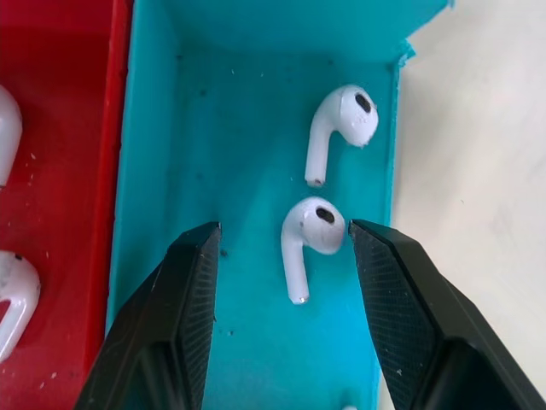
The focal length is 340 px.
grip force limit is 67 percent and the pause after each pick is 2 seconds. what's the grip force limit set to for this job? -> the grip force limit is 67 percent.
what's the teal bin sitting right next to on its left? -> the teal bin is next to a red bin.
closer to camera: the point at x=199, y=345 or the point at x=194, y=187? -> the point at x=199, y=345
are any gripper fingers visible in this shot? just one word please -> yes
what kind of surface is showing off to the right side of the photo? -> a plain, pale off-white surface
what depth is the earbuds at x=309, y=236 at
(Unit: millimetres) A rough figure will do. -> 115 mm
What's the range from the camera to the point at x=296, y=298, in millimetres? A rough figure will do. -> 119 mm
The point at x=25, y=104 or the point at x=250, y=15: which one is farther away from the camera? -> the point at x=25, y=104
